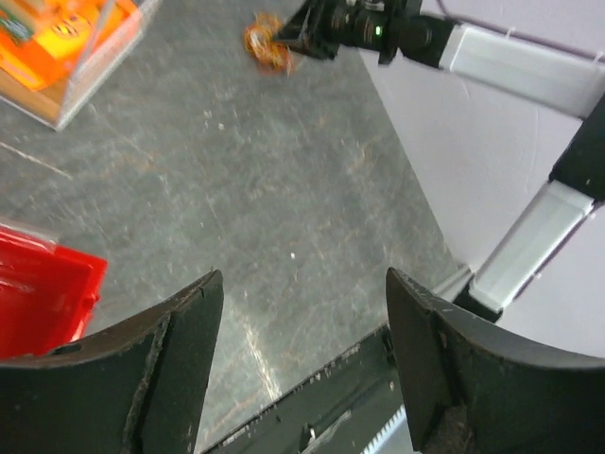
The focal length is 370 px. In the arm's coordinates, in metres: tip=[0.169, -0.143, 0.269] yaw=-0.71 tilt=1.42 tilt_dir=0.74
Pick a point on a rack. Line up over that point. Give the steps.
Rack: at (55, 104)
Spot straight below the gripper: (116, 362)
Gap right in the picture ≈ -0.115 m
Gap up in the picture ≈ 0.224 m
Picture right, in the arm's axes = (cos(yaw), sin(yaw)) = (cos(-0.71), sin(-0.71)) = (0.758, -0.652)
Picture up, in the arm's axes = (-sin(yaw), cos(yaw)) = (0.652, 0.758)
Move = gap right × picture right + gap up × picture up = -0.115 × (0.758, -0.652) + 0.224 × (0.652, 0.758) = (0.059, 0.245) m
Goal = tip + move = (0.169, -0.143) + (0.059, 0.245) = (0.228, 0.102) m
Length of the move = √(0.059² + 0.245²) = 0.252 m
Lined up already (within 0.02 m)? 0.252 ≥ 0.02, so no
